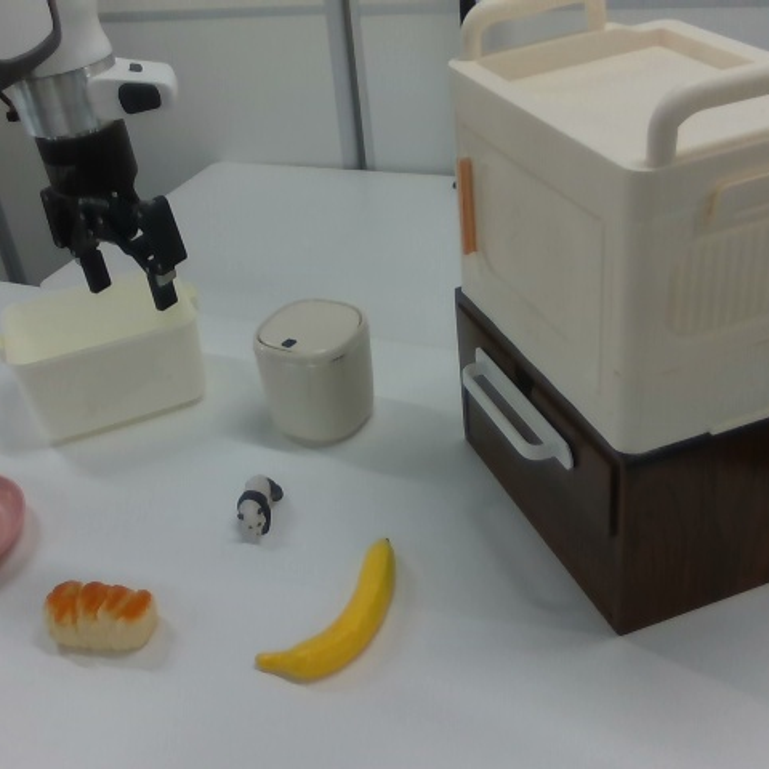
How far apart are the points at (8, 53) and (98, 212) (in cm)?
18.5
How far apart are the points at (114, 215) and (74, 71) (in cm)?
12.7
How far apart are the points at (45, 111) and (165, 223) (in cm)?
12.9
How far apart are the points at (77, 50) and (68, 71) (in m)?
0.017
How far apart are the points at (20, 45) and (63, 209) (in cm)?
21.4
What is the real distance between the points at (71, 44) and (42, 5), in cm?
5.1
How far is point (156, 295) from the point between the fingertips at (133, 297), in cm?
5.2
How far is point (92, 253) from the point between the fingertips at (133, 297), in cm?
5.8
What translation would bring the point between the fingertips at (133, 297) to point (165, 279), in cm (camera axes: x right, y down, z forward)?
3.8, -1.1, -4.7
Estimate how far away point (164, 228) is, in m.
0.818
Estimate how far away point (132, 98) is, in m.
0.775
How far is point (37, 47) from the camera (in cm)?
69.5
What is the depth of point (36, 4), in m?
0.688
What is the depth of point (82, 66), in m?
0.754
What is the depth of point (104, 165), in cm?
79.9
